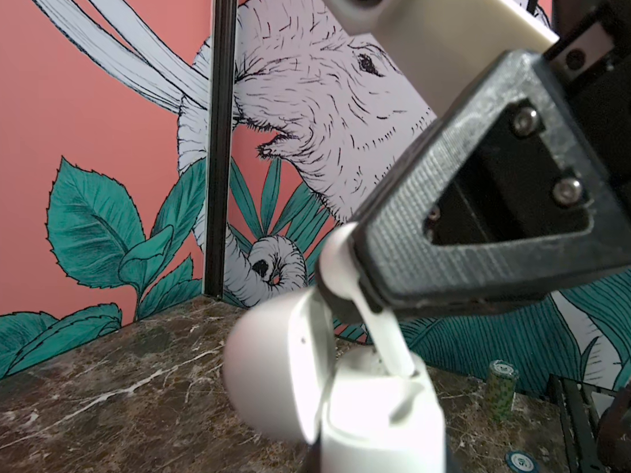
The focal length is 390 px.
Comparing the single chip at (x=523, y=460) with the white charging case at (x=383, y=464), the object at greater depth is the single chip.
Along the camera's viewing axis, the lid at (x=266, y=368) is six centimetres out.
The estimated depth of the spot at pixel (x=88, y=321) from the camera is seventy-two centimetres.
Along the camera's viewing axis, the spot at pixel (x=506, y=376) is fifty-two centimetres out.
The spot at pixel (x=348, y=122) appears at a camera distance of seventy-five centimetres.
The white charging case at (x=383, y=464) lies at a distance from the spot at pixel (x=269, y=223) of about eighty-three centimetres.
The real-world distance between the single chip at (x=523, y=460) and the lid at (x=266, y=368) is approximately fifty-three centimetres.
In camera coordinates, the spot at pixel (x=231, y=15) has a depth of eighty-three centimetres.
